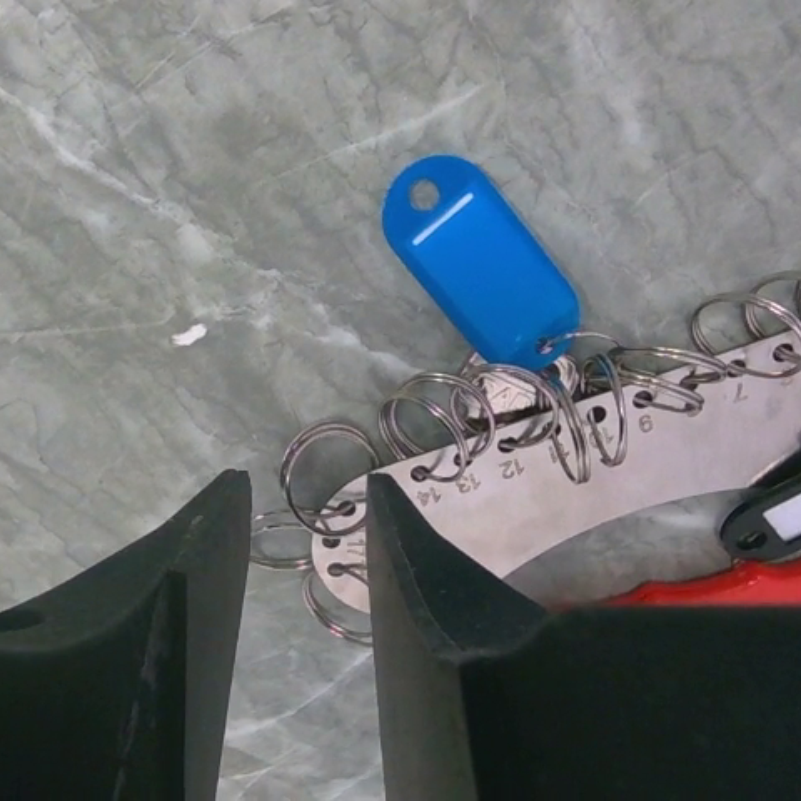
Operator: gripper pushed 1.8 centimetres where it points... still short of the blue-tagged key? (Y/N)
Robot: Y
Operator: State the lateral offset of the blue-tagged key with respect to the gripper tips. No need to be exact.
Robot: Right: 3 centimetres
